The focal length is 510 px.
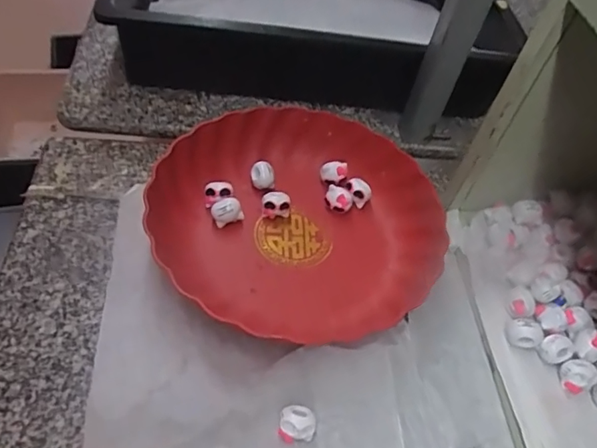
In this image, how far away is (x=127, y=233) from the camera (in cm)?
43.5

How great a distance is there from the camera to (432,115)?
1.768 ft

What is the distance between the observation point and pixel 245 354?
382 mm

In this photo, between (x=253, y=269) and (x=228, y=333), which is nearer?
(x=228, y=333)

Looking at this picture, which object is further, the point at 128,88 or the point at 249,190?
the point at 128,88

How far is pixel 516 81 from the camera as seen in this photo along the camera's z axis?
0.39 meters

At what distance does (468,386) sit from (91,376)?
0.917 ft

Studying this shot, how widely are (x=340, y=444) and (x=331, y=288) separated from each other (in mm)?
125

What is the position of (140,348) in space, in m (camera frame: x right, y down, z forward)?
(-0.116, 0.092, 0.375)

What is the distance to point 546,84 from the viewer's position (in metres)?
0.39

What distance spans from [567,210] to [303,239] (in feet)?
0.81

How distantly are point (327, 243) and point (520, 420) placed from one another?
0.20 m

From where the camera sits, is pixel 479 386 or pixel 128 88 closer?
pixel 479 386

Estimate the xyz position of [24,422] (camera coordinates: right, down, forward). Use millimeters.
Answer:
(-179, 130, 335)

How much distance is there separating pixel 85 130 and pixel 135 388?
0.29 m

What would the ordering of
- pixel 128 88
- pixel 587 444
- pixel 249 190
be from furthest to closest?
pixel 128 88
pixel 249 190
pixel 587 444

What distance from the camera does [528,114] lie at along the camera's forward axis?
1.338 ft

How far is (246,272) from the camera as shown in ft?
1.42

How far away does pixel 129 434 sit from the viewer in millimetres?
328

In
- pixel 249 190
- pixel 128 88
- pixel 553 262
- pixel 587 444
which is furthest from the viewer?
pixel 128 88

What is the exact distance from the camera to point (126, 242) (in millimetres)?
430

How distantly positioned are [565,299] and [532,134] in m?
0.14

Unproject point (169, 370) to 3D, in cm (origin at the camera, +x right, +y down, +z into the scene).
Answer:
(-9.0, 10.2, 35.7)
